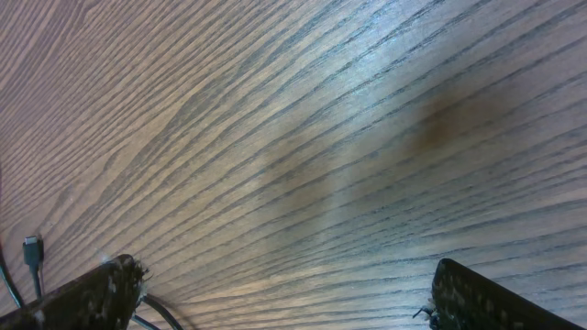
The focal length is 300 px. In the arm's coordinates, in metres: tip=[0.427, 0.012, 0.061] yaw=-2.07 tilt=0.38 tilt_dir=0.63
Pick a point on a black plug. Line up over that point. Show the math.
Black plug: at (33, 242)
Going straight down, the gripper lands at: (335, 198)
Gap right in the picture ≈ -0.280 m
Gap up in the picture ≈ -0.086 m
Picture right, in the arm's axes = (cos(yaw), sin(yaw)) = (cos(-2.07), sin(-2.07)) = (-0.479, -0.878)
Picture up, in the arm's axes = (-sin(yaw), cos(yaw)) = (0.878, -0.479)
Move = gap right × picture right + gap up × picture up = -0.280 × (-0.479, -0.878) + (-0.086) × (0.878, -0.479) = (0.059, 0.287) m
New position = tip + move = (0.427, 0.012) + (0.059, 0.287) = (0.486, 0.299) m
Distance to move = √(0.059² + 0.287²) = 0.293 m
Lined up before the move (within 0.02 m)? 0.293 ≥ 0.02, so no
